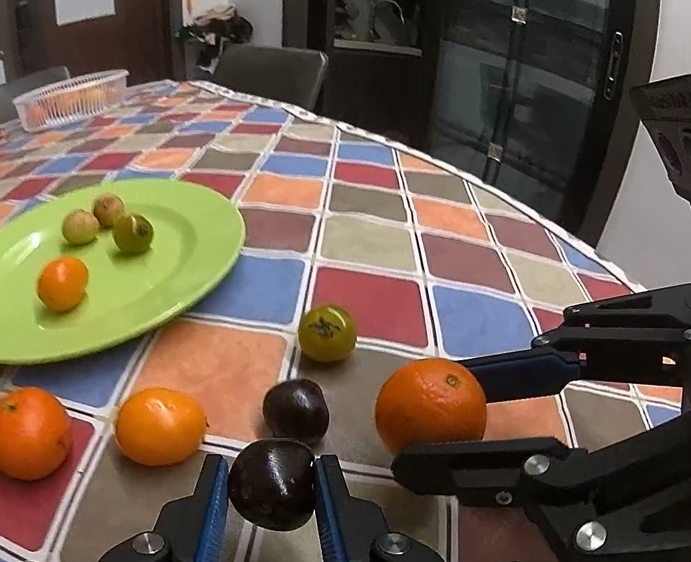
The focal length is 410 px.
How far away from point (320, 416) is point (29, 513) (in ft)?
0.431

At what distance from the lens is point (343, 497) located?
92 millimetres

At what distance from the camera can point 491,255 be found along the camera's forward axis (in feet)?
1.070

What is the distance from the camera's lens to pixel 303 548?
0.125m

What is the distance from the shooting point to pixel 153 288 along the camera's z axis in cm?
22.5

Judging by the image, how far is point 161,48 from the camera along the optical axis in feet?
6.544

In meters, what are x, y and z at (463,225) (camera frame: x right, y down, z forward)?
(0.108, -0.053, 0.364)

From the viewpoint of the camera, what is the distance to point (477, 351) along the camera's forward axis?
227 mm

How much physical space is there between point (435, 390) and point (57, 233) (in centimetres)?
30.3

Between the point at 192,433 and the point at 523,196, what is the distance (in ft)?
4.515

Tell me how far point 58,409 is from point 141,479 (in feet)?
0.152

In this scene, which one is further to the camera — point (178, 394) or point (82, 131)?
point (82, 131)

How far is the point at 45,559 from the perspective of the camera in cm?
9.7

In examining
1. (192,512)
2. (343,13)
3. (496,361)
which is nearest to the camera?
(192,512)

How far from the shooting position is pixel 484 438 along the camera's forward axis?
0.585 ft

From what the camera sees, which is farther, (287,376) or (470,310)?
(470,310)

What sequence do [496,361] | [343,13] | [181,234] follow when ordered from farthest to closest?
[343,13] > [181,234] > [496,361]

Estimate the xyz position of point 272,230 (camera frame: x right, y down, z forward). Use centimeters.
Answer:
(-5.4, -3.9, 30.7)

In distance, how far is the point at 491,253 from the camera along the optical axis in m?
0.328

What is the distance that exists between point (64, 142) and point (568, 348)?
0.691 m

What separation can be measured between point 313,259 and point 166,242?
10.4cm

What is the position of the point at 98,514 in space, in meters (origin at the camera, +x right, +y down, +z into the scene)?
(-0.094, 0.088, 0.119)

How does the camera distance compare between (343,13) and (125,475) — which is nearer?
(125,475)
